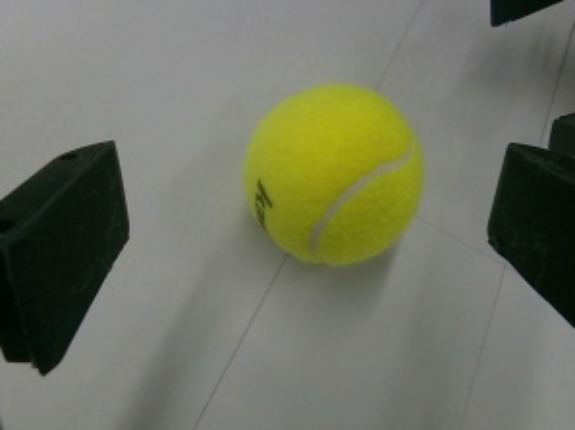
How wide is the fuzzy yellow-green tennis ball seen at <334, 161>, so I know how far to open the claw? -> 6.0 centimetres
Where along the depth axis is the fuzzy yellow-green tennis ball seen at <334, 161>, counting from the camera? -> 12.8 centimetres
